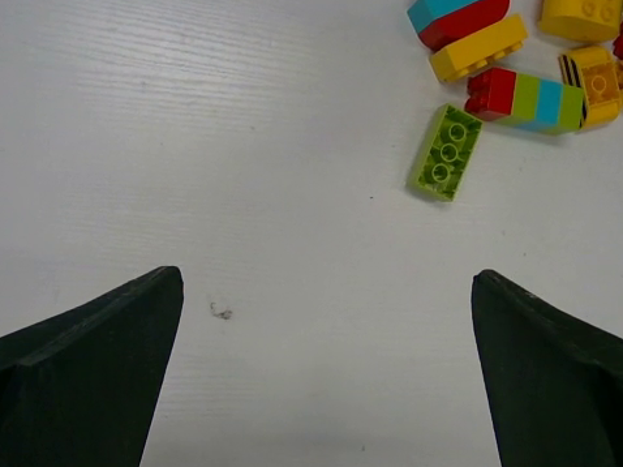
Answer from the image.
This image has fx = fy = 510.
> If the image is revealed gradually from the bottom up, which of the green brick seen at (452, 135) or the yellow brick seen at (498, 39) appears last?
the yellow brick
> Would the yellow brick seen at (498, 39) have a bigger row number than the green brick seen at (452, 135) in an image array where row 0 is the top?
no
